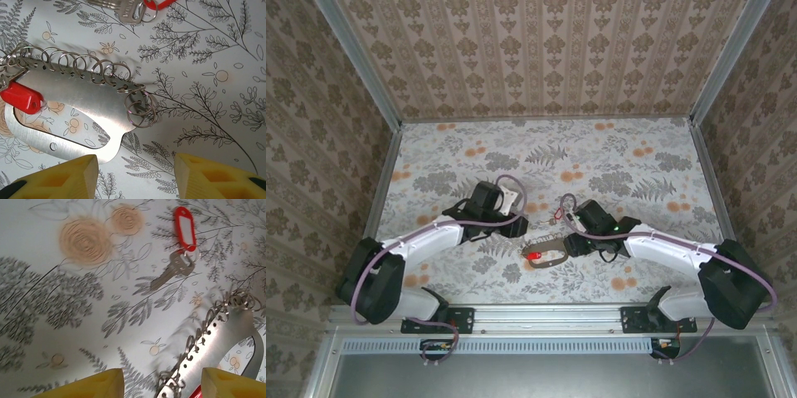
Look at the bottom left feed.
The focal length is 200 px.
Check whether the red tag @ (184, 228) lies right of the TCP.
yes
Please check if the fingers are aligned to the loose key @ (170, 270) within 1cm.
no
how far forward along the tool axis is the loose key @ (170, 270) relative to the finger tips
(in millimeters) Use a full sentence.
The remaining forward travel before the fingers are even with the loose key @ (170, 270) is 112mm.
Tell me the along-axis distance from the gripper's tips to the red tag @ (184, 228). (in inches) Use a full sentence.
Depth-wise, along the approach, the red tag @ (184, 228) lies in front of the fingers by 5.6in.
